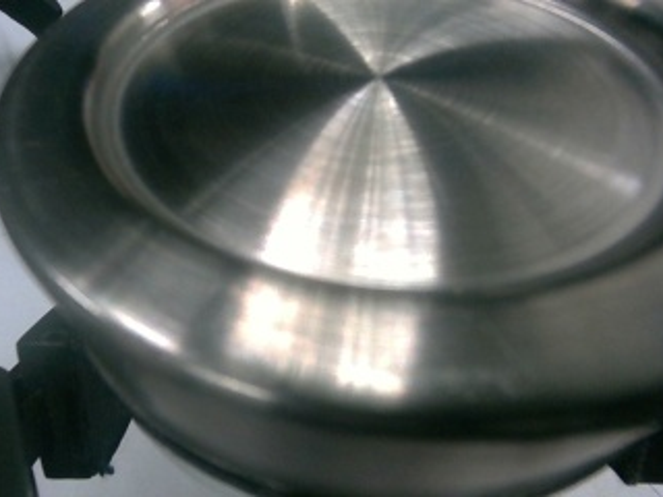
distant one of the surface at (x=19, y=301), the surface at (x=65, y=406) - The surface at (x=19, y=301)
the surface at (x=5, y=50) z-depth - 302 millimeters
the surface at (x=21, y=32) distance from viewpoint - 317 millimeters
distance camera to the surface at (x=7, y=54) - 298 millimeters
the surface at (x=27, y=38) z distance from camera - 312 millimeters
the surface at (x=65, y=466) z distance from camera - 73 millimeters
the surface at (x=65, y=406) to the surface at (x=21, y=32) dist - 364 millimeters
